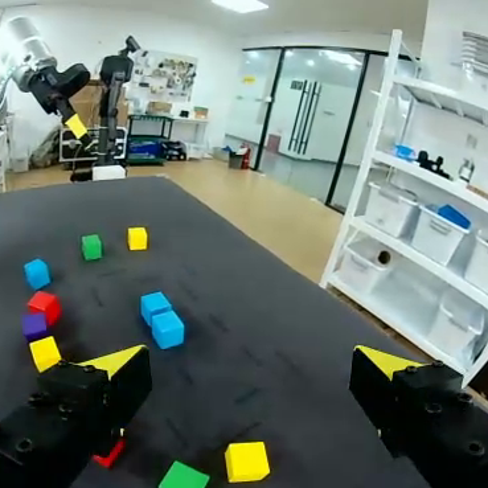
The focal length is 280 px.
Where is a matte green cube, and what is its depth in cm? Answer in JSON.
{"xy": [183, 486], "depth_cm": 14.7}
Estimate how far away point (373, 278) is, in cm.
153.8
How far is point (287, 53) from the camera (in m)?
3.40
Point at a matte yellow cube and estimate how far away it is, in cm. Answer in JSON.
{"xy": [136, 236], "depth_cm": 45.8}
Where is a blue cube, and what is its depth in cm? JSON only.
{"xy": [168, 328], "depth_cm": 29.2}
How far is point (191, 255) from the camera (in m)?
0.49
